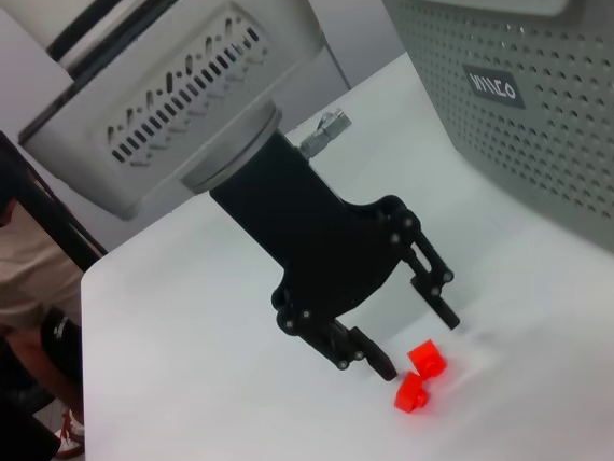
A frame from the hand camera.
Q1. Let me know the depth of the red block at (427,359). Measure in mm.
A1. 357 mm

Q2. Quick check: width of the red block at (427,359)? Measure in mm.
A2. 15 mm

